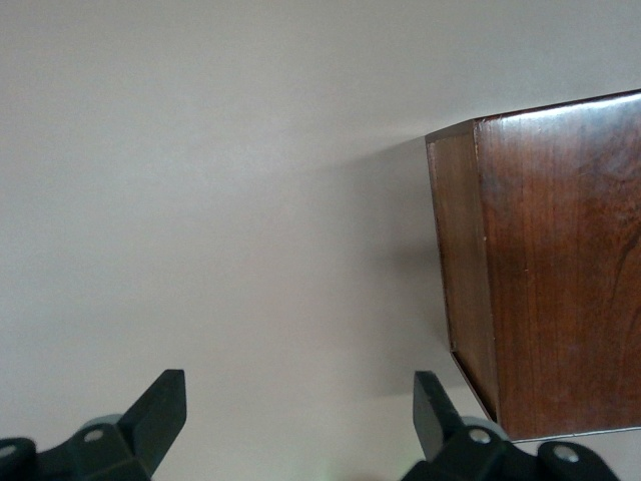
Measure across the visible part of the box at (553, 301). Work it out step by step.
True size ≈ 34.0 cm
Edge pixels: (532, 109), (569, 433)
Apparent size = √((569 − 532)² + (433 − 109)²) = 326 px
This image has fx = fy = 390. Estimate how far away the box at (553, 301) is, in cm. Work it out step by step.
Depth = focal length × true size / apparent size = 390 × 34.0 / 326 = 40.7 cm
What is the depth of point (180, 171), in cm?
59.5
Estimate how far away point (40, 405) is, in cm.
68.7
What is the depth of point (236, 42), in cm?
55.4
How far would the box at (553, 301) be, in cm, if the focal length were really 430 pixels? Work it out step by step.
Depth = focal length × true size / apparent size = 430 × 34.0 / 326 = 44.8 cm
